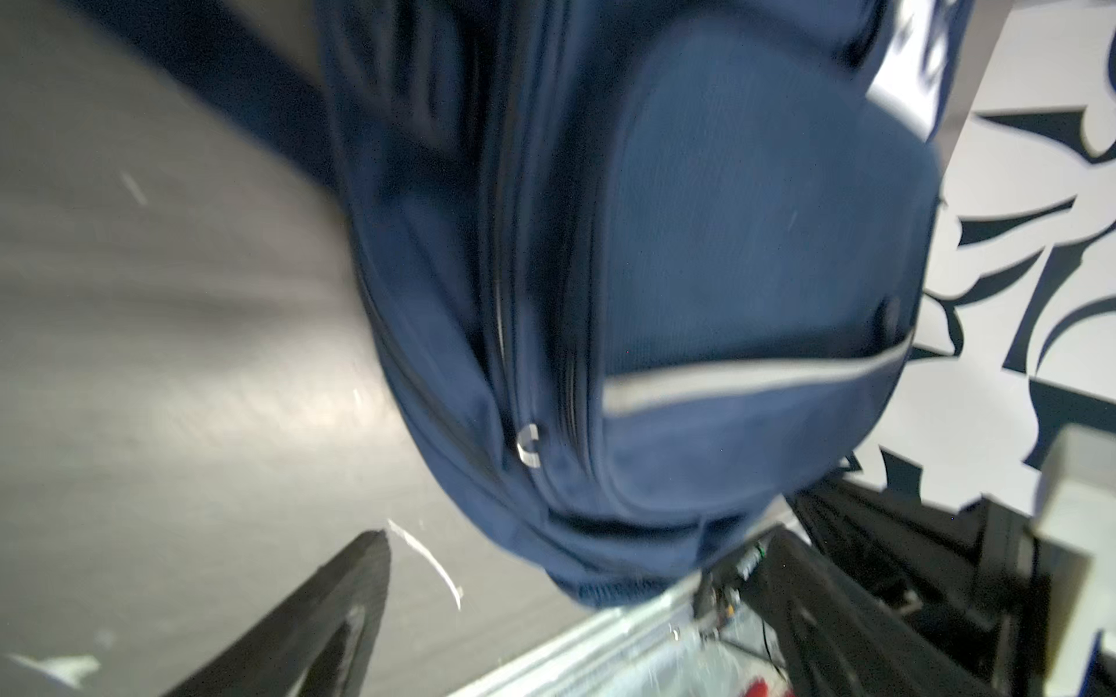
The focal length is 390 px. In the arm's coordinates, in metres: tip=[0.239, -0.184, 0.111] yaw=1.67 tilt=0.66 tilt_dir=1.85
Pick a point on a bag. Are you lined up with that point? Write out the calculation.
Bag: at (641, 201)
Spot straight below the gripper: (483, 462)
Gap right in the picture ≈ 0.038 m
Gap up in the picture ≈ 0.076 m
Picture right, in the arm's axes = (cos(yaw), sin(yaw)) = (cos(1.67), sin(1.67)) = (-0.099, 0.995)
Picture up, in the arm's axes = (-sin(yaw), cos(yaw)) = (-0.995, -0.099)
Move = gap right × picture right + gap up × picture up = 0.038 × (-0.099, 0.995) + 0.076 × (-0.995, -0.099) = (-0.079, 0.030) m
Target = tip + move = (0.239, -0.184) + (-0.079, 0.030) = (0.160, -0.154) m
Distance to move = √((-0.079)² + 0.030²) = 0.085 m
Lined up (within 0.02 m)? 0.085 ≥ 0.02, so no
